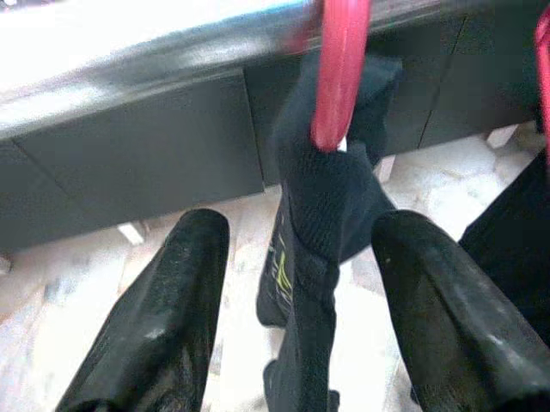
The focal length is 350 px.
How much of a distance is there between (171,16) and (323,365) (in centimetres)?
10.3

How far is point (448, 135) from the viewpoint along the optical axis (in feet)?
2.662

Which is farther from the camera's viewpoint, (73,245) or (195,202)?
(73,245)

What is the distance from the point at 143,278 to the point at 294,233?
4.4 cm

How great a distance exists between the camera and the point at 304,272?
0.315ft

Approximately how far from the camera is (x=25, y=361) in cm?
84.1

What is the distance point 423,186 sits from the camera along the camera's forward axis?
0.995 meters

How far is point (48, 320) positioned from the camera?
891 millimetres

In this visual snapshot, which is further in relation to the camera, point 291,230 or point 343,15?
point 291,230

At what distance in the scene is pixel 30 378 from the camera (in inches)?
32.26

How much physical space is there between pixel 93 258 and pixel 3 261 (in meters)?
0.241

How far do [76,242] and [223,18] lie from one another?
111.1 cm

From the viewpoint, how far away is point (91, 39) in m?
0.068

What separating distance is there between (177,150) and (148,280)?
23.08 inches

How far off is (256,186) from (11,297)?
755 millimetres

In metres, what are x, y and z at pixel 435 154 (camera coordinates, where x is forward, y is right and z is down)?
(1.052, 0.477, -0.140)

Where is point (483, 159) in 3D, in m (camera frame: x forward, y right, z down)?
(1.027, 0.609, -0.124)

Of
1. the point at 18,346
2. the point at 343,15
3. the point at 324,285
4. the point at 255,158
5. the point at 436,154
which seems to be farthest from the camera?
the point at 436,154

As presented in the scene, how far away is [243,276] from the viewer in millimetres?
897

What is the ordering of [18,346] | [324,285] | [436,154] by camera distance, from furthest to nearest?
[436,154] > [18,346] > [324,285]

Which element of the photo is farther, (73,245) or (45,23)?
(73,245)

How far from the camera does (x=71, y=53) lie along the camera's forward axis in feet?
0.225

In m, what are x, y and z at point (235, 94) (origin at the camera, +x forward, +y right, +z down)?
(0.544, -0.067, -0.166)
